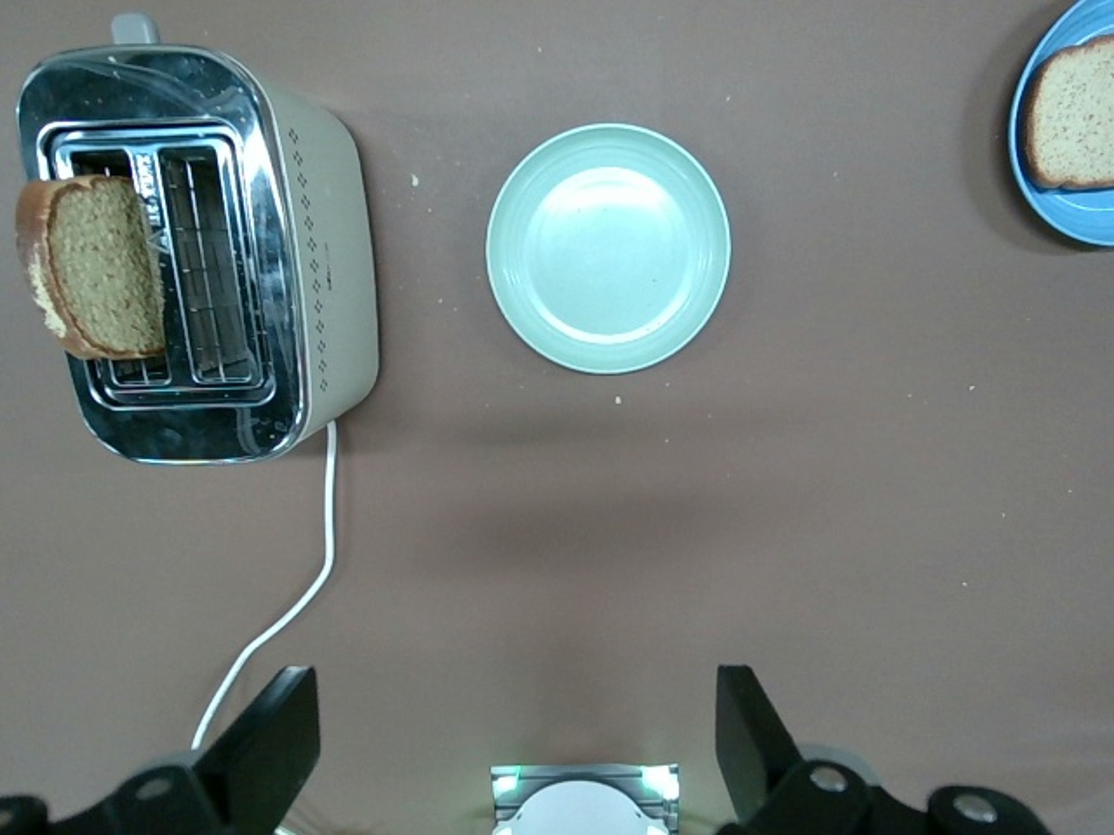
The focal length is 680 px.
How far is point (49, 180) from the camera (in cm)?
39.4
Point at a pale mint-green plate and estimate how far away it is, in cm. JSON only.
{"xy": [610, 235], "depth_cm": 56.4}
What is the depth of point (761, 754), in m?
0.12
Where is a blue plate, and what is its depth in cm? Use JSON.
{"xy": [1081, 216], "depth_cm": 55.0}
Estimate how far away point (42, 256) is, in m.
0.36
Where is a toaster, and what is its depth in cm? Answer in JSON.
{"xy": [246, 174], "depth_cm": 39.2}
